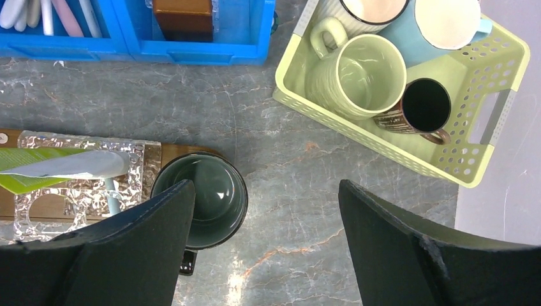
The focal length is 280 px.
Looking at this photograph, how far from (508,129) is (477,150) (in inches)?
4.25

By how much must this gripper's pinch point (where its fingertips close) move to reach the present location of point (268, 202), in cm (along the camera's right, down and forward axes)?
(0.0, 5.1, 23.3)

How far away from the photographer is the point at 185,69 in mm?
359

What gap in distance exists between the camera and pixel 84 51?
289mm

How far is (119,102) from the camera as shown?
34.5 cm

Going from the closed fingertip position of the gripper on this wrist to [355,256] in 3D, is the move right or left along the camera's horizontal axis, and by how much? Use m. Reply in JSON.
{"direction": "right", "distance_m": 0.039}

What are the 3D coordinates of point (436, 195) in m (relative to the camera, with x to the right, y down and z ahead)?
(0.264, 0.066, 0.434)

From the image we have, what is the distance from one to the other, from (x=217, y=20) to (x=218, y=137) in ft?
0.497

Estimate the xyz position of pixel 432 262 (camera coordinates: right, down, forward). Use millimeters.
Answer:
(38, 26, 64)

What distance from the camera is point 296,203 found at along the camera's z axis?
39.0 centimetres

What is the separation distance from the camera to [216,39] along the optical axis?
1.185 ft

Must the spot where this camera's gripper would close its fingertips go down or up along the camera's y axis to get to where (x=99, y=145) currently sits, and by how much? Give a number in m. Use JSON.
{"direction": "up", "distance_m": 0.025}

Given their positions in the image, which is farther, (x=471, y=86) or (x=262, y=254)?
(x=471, y=86)

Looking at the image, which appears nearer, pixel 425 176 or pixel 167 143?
pixel 167 143

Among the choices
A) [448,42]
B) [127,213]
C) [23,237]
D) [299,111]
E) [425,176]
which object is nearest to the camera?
[127,213]

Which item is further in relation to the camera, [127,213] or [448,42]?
[448,42]

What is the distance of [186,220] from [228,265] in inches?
10.61

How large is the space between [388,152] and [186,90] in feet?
0.929

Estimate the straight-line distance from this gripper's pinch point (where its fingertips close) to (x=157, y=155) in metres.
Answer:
0.177

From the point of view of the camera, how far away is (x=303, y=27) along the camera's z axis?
0.302 meters

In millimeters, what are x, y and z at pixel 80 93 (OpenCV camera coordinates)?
(-233, -74, 336)

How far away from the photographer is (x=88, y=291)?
0.063 metres

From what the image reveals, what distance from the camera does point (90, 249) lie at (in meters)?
0.062

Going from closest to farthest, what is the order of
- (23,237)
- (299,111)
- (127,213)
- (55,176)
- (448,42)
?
1. (127,213)
2. (55,176)
3. (23,237)
4. (448,42)
5. (299,111)

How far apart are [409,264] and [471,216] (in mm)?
471

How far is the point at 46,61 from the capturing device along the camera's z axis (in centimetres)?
32.8

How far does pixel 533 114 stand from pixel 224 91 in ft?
1.419
